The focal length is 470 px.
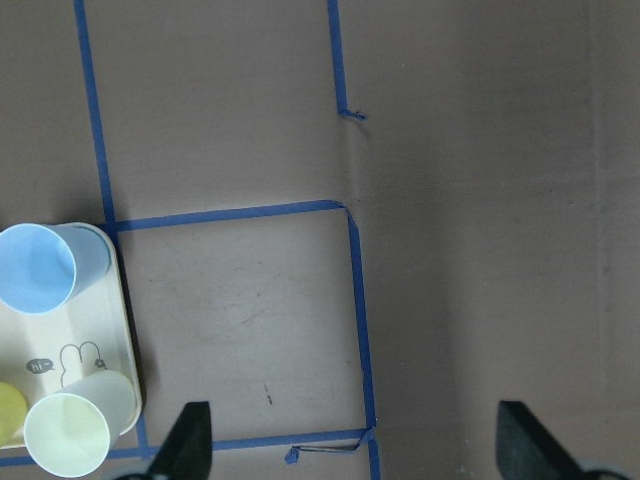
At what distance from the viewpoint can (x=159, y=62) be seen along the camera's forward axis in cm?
45.0

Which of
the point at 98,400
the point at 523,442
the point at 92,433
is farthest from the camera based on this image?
the point at 92,433

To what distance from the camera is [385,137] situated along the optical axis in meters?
0.452

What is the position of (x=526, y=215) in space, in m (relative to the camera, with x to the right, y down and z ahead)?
(0.201, -0.024, 0.457)

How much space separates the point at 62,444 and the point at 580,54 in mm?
609

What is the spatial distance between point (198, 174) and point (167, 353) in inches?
7.33

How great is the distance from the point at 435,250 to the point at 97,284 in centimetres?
34.1

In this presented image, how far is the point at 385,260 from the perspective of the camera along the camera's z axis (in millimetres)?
465

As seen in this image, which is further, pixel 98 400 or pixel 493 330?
pixel 493 330

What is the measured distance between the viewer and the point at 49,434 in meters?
0.430

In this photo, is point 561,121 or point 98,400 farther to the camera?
point 561,121

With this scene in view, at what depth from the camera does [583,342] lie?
46.9 cm

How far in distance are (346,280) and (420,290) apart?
74mm

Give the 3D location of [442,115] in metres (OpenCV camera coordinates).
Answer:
(0.117, -0.119, 0.449)

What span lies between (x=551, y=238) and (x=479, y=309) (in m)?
0.098

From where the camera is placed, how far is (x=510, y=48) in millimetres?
441

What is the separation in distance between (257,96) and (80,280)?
0.756 ft

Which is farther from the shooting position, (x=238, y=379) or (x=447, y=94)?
(x=238, y=379)

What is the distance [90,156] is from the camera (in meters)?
0.462

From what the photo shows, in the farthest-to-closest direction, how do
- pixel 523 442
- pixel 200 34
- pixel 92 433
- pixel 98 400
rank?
pixel 92 433 → pixel 200 34 → pixel 98 400 → pixel 523 442

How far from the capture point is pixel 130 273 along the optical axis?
47.5 cm

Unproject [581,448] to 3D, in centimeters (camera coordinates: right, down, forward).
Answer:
(27.1, 21.6, 48.2)

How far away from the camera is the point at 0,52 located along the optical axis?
45.3cm
